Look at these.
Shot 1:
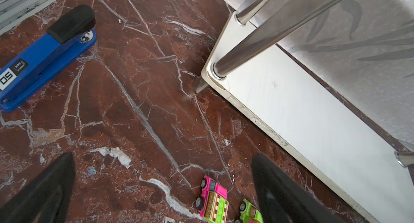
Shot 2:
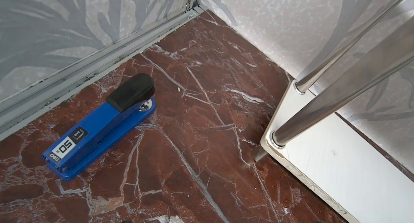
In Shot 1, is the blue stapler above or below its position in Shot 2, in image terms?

above

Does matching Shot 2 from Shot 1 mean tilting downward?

no

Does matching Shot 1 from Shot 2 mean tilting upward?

no

